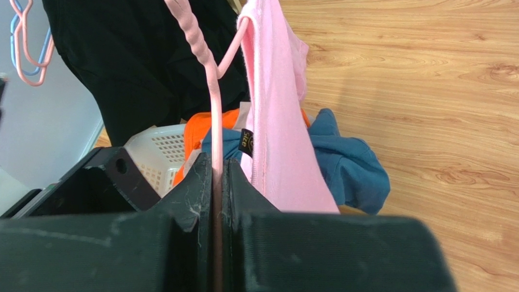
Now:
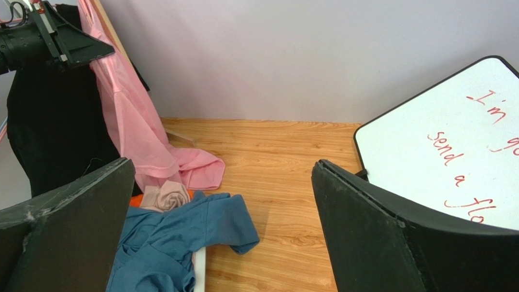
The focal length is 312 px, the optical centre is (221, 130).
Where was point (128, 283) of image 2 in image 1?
hidden
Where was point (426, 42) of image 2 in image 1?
out of view
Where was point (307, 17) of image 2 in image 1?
out of view
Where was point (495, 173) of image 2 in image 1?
out of view
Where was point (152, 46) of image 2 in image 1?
out of view
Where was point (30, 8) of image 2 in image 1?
out of view
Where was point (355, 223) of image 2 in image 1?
on the gripper
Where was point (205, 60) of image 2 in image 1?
out of view
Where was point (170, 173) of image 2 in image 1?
hidden
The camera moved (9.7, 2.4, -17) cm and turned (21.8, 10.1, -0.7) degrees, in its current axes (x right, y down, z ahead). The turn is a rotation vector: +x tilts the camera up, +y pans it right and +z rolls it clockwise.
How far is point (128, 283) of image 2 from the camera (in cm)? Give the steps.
In image 1: hidden, so can't triangulate
Depth ≈ 55.8 cm
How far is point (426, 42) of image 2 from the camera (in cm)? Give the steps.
In image 1: out of view, so can't triangulate
Depth ≈ 60.8 cm
